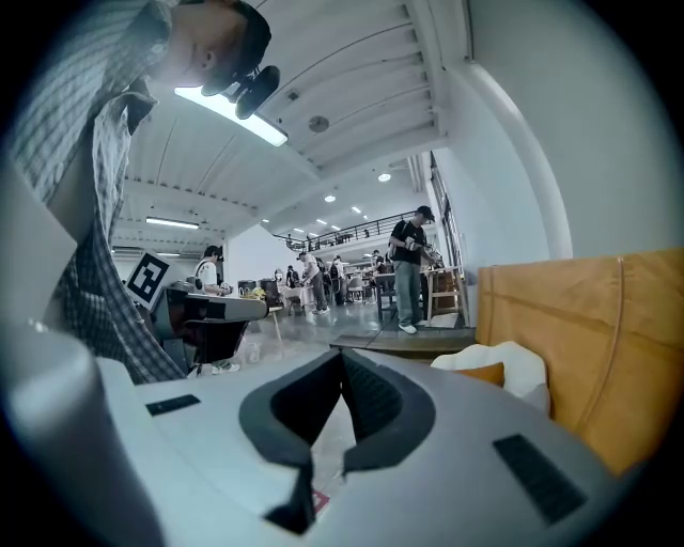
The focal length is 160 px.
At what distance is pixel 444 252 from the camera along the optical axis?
16.954 feet

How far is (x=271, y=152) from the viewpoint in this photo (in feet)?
5.561

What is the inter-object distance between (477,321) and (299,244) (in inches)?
194.74

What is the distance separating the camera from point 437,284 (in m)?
2.659

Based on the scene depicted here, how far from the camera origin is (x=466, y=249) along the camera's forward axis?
6.871ft

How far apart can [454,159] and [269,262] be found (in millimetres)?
4986

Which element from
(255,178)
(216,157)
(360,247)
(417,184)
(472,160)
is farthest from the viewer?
(417,184)

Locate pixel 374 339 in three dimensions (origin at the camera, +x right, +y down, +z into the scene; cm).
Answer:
(43.4, 89.1, 200.3)

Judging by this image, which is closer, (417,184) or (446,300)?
(446,300)

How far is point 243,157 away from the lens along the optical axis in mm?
1726

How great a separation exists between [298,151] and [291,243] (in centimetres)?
343.2

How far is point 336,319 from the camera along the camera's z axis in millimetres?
3139

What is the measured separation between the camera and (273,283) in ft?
14.950

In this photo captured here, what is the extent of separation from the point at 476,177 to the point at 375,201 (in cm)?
464.0

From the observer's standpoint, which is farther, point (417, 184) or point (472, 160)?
point (417, 184)

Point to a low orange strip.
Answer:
[481, 373]

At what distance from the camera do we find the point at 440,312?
2.453 meters

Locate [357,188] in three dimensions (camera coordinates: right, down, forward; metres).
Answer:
(0.573, -2.967, 5.393)
